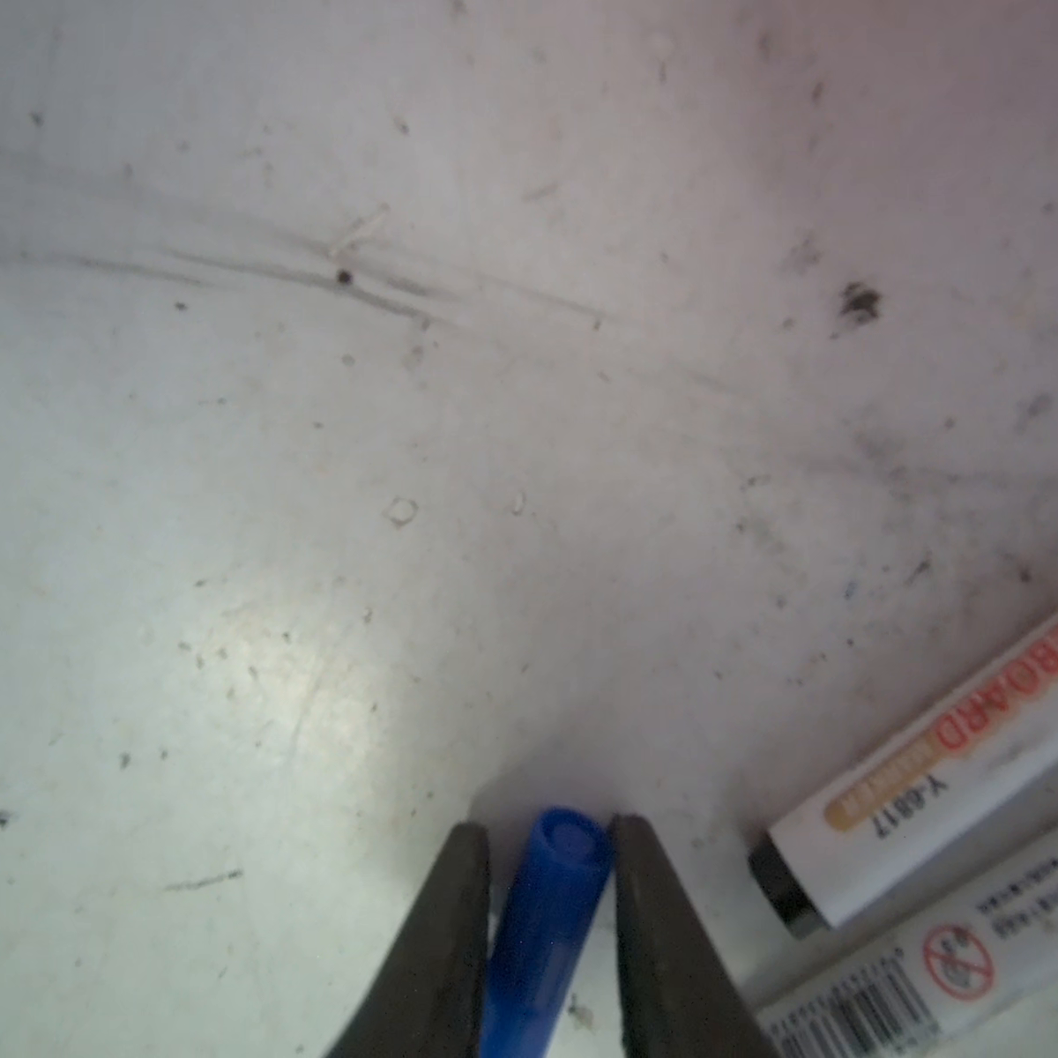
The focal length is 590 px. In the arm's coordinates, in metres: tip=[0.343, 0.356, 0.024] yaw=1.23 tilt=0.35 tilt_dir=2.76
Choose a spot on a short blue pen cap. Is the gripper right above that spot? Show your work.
Short blue pen cap: pixel (549, 905)
Going straight down, the gripper lands at: (540, 851)
Error right in the image ~ 0.001 m
Error up in the image ~ -0.003 m
Image right, in the arm's axes = (cos(yaw), sin(yaw)) = (cos(1.23), sin(1.23)) = (0.334, 0.942)
Image up, in the arm's axes = (-sin(yaw), cos(yaw)) = (-0.942, 0.334)
Move = error right * image right + error up * image up = 0.001 * (0.334, 0.942) + (-0.003) * (-0.942, 0.334) = (0.003, 0.000) m
Goal = tip + move = (0.343, 0.356) + (0.003, 0.000) = (0.346, 0.356) m
Length of the move = sqrt(0.003**2 + 0.000**2) = 0.003 m
Lined up (within 0.02 m)? 0.003 < 0.02, so yes
